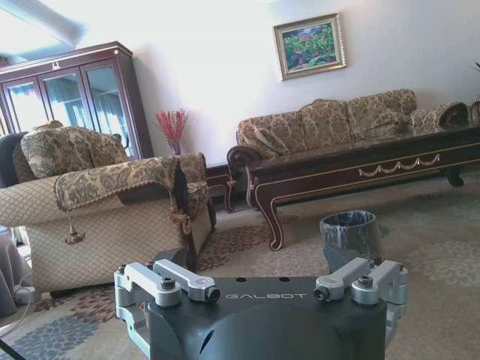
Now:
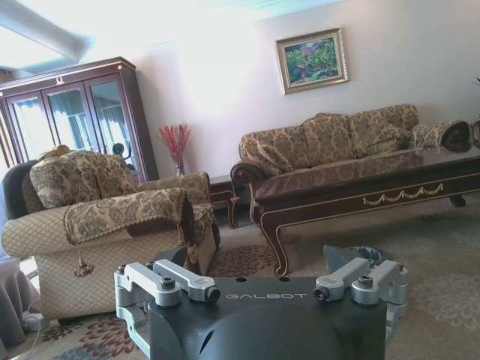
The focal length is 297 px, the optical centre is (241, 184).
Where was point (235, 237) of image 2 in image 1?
[232, 219]
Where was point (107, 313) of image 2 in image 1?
[99, 285]
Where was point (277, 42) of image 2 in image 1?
[274, 28]
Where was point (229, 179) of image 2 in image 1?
[226, 163]
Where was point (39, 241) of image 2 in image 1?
[29, 209]
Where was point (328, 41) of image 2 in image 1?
[325, 27]
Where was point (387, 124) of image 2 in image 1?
[385, 108]
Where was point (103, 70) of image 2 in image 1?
[99, 55]
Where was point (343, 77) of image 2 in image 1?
[341, 63]
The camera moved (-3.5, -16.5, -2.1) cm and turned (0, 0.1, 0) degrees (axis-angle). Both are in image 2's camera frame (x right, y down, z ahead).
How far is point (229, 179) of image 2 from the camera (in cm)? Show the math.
In image 1: (226, 163)
Lens distortion: small
Without the rotation = (226, 163) rotated by (0, -0.1, 0) degrees = (225, 163)
Shift in y = 163 - 179 = -16 px
Pixels from centre = 163 - 184 = -21 px
Depth = (focal length * move down - pixels from centre * move ahead) / shift = (297 * (-16.5) - (-21) * (-2.1)) / (-16) = (-4900.5 - 44.1) / (-16) = -4944.6 / (-16) = 309.0 cm
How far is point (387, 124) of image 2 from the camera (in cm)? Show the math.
In image 1: (385, 108)
Lens distortion: small
Without the rotation = (385, 108) rotated by (0, -0.1, 0) degrees = (384, 108)
Shift in y = 108 - 124 = -16 px
Pixels from centre = 108 - 184 = -76 px
Depth = (focal length * move down - pixels from centre * move ahead) / shift = (297 * (-16.5) - (-76) * (-2.1)) / (-16) = (-4900.5 - 159.6) / (-16) = -5060.1 / (-16) = 316.3 cm
